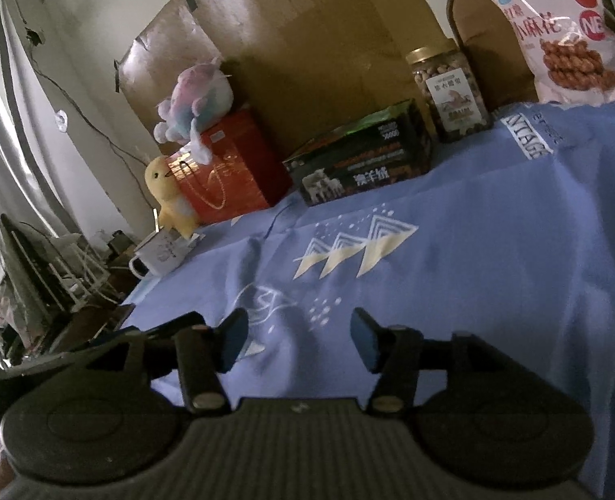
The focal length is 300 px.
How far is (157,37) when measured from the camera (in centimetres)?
51.1

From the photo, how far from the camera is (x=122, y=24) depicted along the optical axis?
49.8 centimetres

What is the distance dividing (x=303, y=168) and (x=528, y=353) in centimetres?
36.9

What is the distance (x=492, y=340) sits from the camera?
0.15 m

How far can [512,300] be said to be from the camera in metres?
0.16

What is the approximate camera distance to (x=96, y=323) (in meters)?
0.65

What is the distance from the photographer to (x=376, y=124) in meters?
0.34

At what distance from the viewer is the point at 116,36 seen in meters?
0.52

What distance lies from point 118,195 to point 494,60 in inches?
37.78

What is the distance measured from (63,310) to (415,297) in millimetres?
901

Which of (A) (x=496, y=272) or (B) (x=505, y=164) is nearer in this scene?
(A) (x=496, y=272)

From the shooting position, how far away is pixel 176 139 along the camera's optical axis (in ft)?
1.80

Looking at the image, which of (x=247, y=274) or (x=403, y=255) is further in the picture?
(x=247, y=274)

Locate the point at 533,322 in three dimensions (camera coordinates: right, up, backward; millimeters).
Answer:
(132, -43, -135)

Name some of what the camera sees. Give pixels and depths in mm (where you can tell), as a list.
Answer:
- blue cloth [488, 234]: 209 mm
- dark snack box [363, 165]: 380 mm
- pastel plush [197, 96]: 466 mm
- yellow chick toy [168, 194]: 641 mm
- red gift box [229, 169]: 546 mm
- pink snack bag [565, 43]

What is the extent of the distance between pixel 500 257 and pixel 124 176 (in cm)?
92.4

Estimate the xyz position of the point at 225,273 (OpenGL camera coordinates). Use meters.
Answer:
(-0.115, -0.033, -0.416)

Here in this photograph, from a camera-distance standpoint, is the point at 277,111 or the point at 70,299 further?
the point at 70,299
